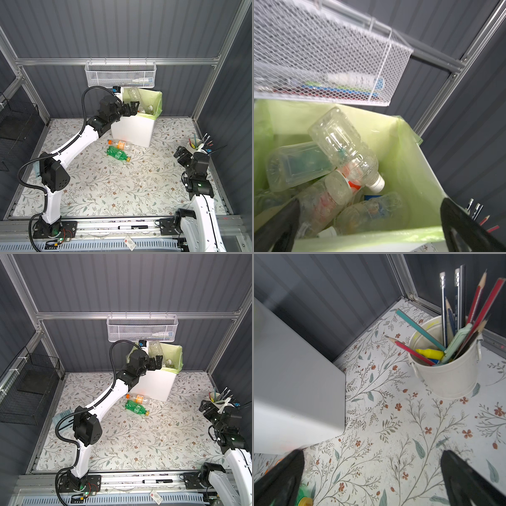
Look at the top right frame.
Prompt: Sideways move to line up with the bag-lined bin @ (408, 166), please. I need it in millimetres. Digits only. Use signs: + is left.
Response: -79

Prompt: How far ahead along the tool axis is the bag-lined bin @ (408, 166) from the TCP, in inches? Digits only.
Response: 6.1

